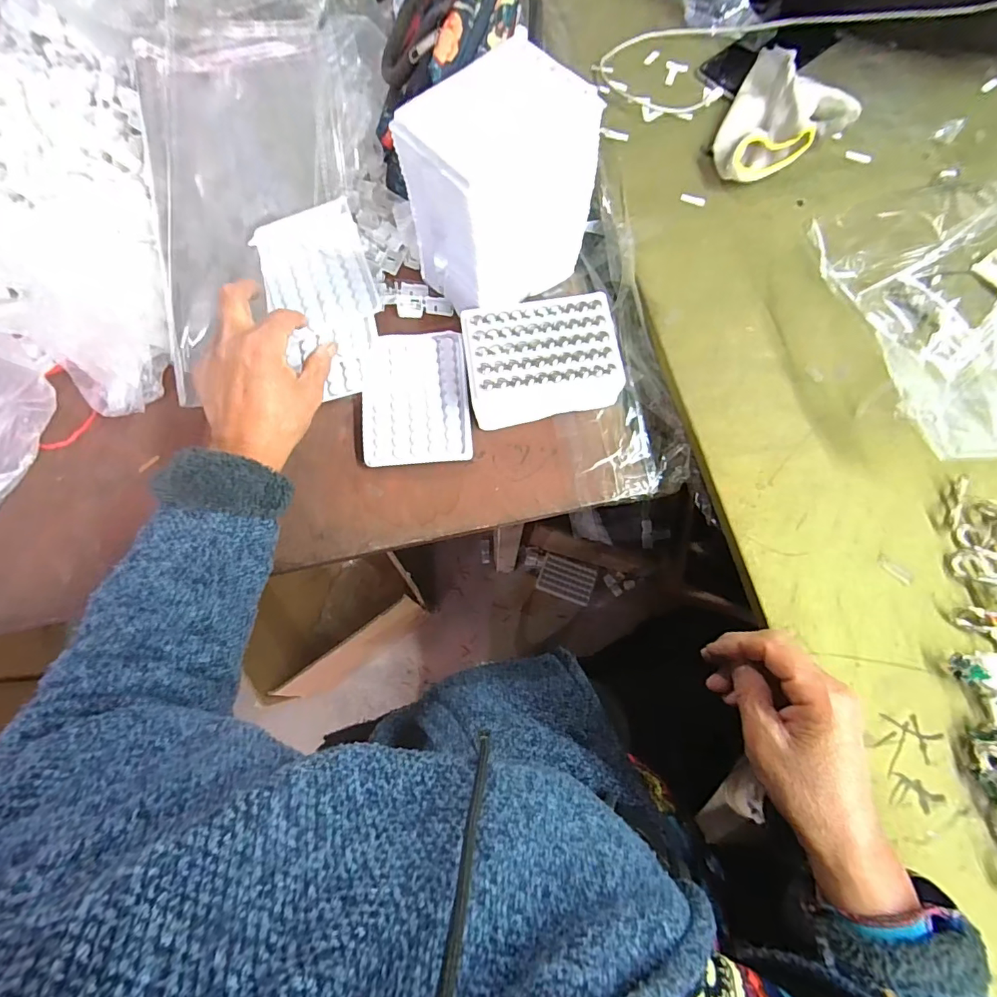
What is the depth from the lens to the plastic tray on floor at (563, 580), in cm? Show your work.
Edges: (538, 571), (594, 590)
Physical size across the view: about 13.4 cm
Apparent size = sqrt((594 - 538)^2 + (590 - 571)^2) = 59 px
Focal length: about 480 px
Depth = focal length * physical size / apparent size = 480 * 13.4 / 59 = 109.0 cm
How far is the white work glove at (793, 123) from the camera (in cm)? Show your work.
Edges: (808, 77), (727, 182)
Physical size across the view: about 12.8 cm
Apparent size = sqrt((808 - 727)^2 + (182 - 77)^2) = 133 px
Depth = focal length * physical size / apparent size = 480 * 12.8 / 133 = 46.2 cm
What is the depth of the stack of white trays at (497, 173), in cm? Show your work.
Edges: (516, 33), (516, 303)
Physical size across the view: about 22.9 cm
Apparent size = 303 - 33 = 270 px
Depth = focal length * physical size / apparent size = 480 * 22.9 / 270 = 40.7 cm
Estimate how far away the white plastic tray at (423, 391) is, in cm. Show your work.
Edges: (417, 334), (417, 465)
Physical size across the view: about 12.0 cm
Apparent size = 465 - 334 = 131 px
Depth = focal length * physical size / apparent size = 480 * 12.0 / 131 = 44.0 cm
